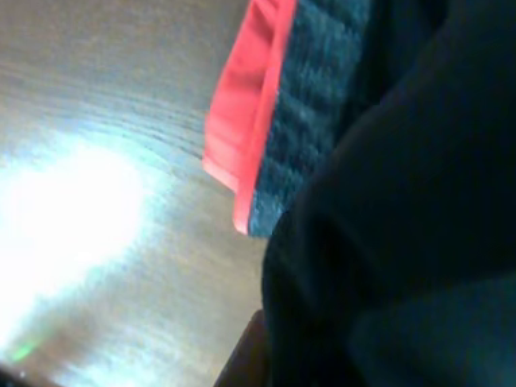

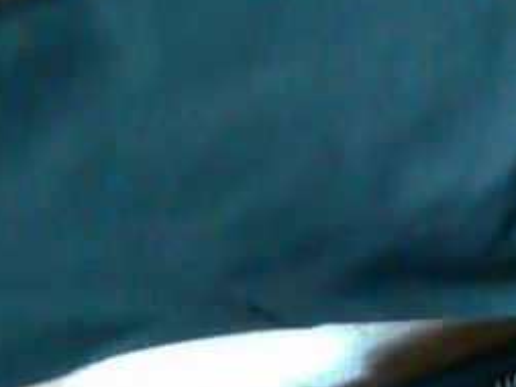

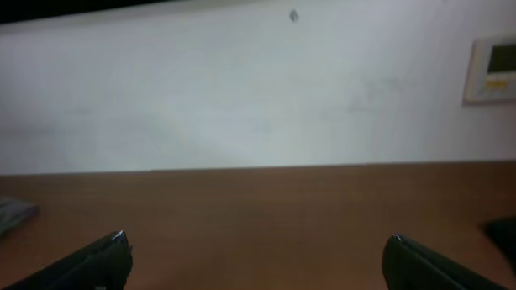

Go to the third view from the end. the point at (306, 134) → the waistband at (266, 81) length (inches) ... 1.4
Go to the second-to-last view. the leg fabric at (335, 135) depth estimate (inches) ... 7.6
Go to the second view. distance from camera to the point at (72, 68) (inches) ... 7.8
